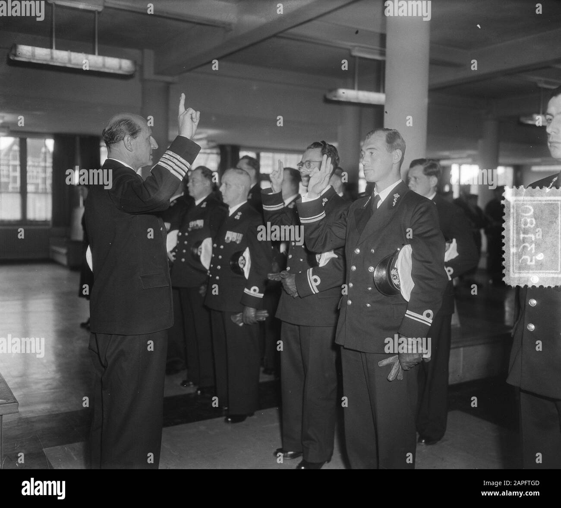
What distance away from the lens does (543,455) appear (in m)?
1.86

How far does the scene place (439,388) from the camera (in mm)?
3227

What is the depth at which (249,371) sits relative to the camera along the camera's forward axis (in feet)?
11.6

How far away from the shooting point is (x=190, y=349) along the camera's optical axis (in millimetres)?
4281

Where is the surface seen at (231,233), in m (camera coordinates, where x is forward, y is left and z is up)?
(3.53, 0.30, 0.13)

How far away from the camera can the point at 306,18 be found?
17.8 ft

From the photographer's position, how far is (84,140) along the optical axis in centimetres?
1342

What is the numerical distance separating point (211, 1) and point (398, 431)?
5307 millimetres

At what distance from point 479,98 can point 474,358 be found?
827 centimetres

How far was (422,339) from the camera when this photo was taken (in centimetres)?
216

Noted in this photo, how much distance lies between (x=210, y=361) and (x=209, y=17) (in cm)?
390

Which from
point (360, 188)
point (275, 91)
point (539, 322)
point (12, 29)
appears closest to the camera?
point (539, 322)

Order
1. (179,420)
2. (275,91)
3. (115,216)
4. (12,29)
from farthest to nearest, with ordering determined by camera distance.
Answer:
(275,91), (12,29), (179,420), (115,216)

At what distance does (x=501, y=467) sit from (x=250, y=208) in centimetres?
199

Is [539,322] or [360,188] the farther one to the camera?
[360,188]

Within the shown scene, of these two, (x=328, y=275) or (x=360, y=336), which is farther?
(x=328, y=275)

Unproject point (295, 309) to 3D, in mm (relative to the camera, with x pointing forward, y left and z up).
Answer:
(2787, -73, -272)

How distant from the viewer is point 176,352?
4.77 meters

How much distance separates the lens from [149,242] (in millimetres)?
2279

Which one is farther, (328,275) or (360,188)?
(360,188)

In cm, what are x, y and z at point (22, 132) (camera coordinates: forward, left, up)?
(1320, 596, 280)

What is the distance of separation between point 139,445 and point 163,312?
533 millimetres

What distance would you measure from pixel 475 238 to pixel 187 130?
3867 mm
